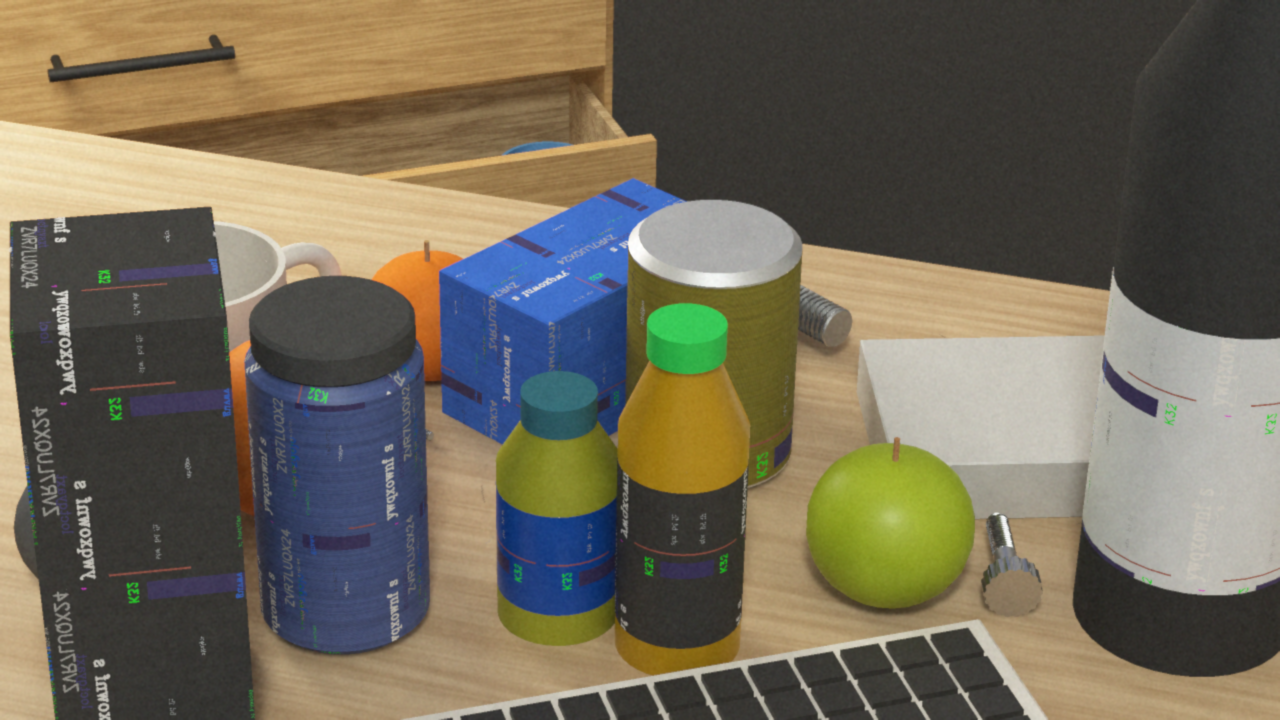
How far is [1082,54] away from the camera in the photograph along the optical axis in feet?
10.164

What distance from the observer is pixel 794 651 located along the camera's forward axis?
3.453ft

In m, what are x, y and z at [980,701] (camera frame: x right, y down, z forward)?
(0.129, 0.130, 1.023)

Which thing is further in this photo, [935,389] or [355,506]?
[935,389]

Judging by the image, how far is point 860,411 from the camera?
4.042 feet

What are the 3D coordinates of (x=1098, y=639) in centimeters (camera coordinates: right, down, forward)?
(18.4, 11.2, 108.2)

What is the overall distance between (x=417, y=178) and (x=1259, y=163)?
1.268 m

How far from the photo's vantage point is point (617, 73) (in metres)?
3.031

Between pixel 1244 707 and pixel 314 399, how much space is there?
1.245 ft

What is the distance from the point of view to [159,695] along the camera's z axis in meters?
0.984

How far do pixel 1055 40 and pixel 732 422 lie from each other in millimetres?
2200

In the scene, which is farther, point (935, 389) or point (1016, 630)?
point (935, 389)

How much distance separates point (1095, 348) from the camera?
1226mm

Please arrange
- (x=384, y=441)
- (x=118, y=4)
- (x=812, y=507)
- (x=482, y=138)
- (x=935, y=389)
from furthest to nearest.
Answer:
(x=482, y=138), (x=118, y=4), (x=935, y=389), (x=812, y=507), (x=384, y=441)

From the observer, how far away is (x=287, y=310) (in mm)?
1022

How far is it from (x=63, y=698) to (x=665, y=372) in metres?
0.250

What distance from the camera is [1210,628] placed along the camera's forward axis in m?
1.054
